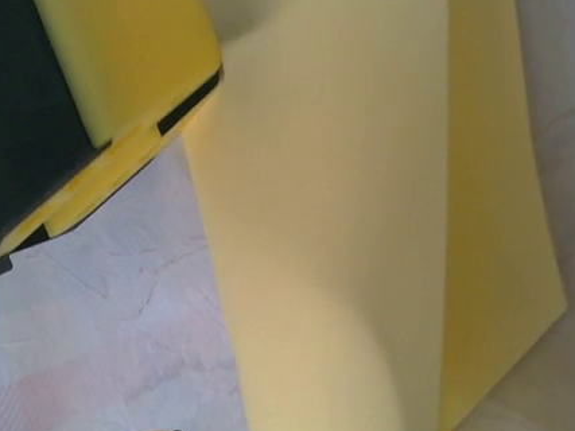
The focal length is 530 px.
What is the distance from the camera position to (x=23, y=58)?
8.5 cm

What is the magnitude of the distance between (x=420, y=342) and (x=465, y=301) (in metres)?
0.014

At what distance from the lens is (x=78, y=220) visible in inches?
5.77

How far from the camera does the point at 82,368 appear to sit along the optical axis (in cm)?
25.7

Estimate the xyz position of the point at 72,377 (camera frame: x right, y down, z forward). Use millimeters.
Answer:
(-114, 86, 271)

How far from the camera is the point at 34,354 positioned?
1.007 ft

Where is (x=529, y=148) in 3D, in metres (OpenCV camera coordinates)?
(0.040, -0.011, 0.088)

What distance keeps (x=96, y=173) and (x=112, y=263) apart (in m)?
0.103

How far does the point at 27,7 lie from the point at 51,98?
1.4 centimetres

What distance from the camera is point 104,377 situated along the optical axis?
0.240m

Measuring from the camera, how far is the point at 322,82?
11.5 centimetres

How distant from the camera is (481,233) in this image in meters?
0.097

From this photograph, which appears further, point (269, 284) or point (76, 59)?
point (269, 284)

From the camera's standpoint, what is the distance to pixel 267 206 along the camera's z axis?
13.5 centimetres

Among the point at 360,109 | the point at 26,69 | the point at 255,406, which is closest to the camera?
the point at 26,69

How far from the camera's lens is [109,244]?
20.4 cm

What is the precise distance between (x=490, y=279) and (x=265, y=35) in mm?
73

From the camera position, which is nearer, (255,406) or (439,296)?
(439,296)

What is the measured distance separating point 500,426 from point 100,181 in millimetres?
105

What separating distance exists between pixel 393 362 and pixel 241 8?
8.8 cm

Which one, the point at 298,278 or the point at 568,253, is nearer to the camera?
the point at 568,253

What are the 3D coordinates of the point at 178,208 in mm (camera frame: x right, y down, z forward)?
(-34, -2, 165)

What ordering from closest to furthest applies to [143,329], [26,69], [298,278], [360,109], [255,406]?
[26,69], [360,109], [298,278], [255,406], [143,329]
